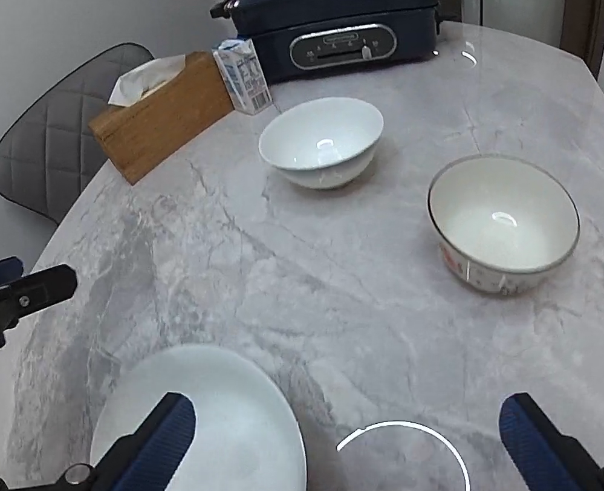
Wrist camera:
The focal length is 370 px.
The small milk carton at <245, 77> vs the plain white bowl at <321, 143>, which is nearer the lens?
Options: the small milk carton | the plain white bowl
the plain white bowl

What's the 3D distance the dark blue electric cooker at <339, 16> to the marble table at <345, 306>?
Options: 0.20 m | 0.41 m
0.41 m

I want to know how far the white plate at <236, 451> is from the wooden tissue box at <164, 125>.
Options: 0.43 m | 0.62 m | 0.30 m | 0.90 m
0.43 m

